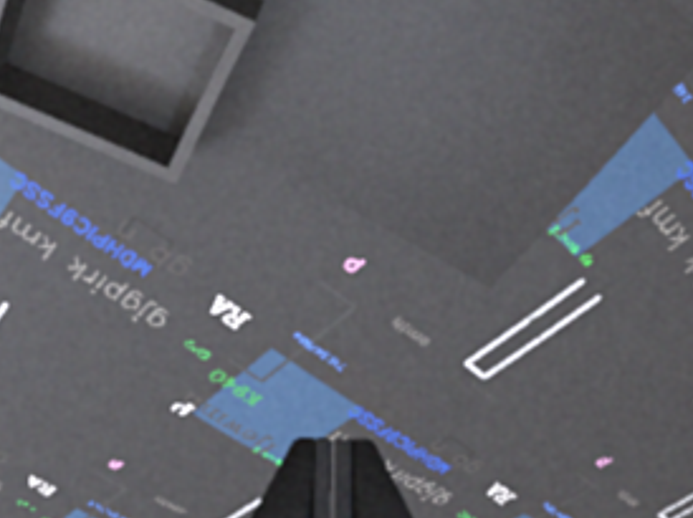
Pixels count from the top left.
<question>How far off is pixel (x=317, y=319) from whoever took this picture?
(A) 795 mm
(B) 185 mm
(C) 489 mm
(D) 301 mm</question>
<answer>(C) 489 mm</answer>
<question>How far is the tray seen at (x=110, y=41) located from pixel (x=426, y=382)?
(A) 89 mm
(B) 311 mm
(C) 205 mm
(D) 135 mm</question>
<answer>(B) 311 mm</answer>
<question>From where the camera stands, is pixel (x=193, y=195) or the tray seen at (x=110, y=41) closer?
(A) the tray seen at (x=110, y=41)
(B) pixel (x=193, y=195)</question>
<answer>(A) the tray seen at (x=110, y=41)</answer>
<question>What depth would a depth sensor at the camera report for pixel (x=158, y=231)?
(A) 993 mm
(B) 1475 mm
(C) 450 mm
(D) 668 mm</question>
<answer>(C) 450 mm</answer>
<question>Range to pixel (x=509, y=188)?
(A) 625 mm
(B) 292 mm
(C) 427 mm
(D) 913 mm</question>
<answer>(C) 427 mm</answer>
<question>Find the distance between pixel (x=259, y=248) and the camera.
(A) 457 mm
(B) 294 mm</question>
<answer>(A) 457 mm</answer>
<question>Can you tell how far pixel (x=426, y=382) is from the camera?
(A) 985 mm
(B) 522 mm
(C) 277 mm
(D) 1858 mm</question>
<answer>(B) 522 mm</answer>
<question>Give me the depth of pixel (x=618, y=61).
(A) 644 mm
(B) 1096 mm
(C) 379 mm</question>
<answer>(C) 379 mm</answer>
